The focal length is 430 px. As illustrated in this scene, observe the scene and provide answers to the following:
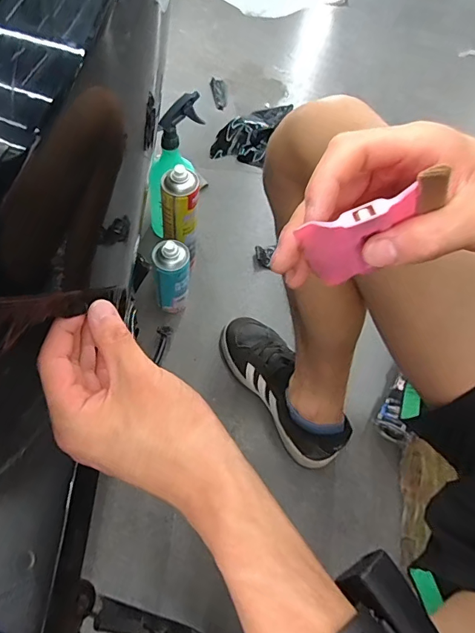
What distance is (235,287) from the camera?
915 millimetres

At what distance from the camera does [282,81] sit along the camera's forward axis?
1.264 meters

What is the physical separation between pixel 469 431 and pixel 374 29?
139.6cm

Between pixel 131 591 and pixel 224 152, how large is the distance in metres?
0.931

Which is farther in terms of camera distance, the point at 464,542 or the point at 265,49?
the point at 265,49

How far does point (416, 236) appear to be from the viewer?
22.9 cm

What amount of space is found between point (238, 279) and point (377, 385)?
0.328m

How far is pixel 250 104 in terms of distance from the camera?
117.9 centimetres

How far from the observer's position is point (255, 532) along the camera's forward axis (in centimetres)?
22.5

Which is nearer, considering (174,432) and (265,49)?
(174,432)

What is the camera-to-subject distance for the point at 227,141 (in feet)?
3.537

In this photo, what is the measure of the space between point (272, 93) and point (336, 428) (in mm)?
975

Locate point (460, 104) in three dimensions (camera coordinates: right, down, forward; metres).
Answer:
(0.643, -0.634, 1.342)

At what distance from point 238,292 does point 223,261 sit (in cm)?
8.4

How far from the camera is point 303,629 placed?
206 mm

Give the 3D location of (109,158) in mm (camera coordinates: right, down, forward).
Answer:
(-122, -150, 384)

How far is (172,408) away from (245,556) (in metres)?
0.077

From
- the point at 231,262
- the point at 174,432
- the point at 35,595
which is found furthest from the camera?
the point at 231,262

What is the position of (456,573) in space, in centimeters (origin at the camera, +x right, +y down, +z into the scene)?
(19.1, 22.8, 45.2)

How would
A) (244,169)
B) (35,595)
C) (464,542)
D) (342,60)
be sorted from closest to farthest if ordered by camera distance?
(35,595) → (464,542) → (244,169) → (342,60)

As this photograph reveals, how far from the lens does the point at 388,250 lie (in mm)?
237

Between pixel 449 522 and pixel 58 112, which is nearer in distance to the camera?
pixel 58 112

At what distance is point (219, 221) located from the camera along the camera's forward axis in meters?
0.983
